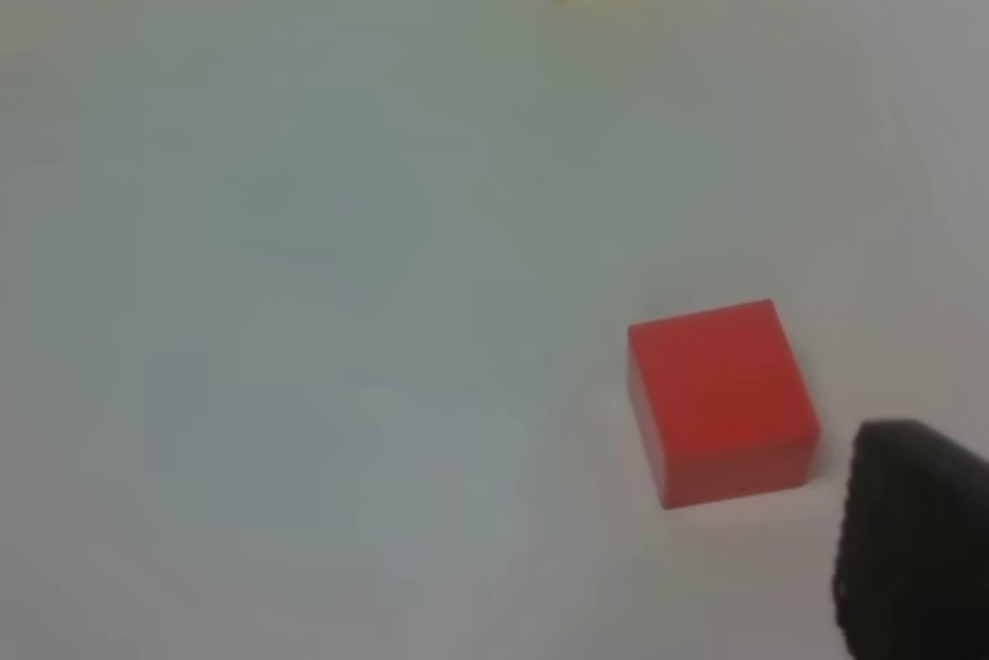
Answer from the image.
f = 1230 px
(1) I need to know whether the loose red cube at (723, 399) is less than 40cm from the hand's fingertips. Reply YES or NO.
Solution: YES
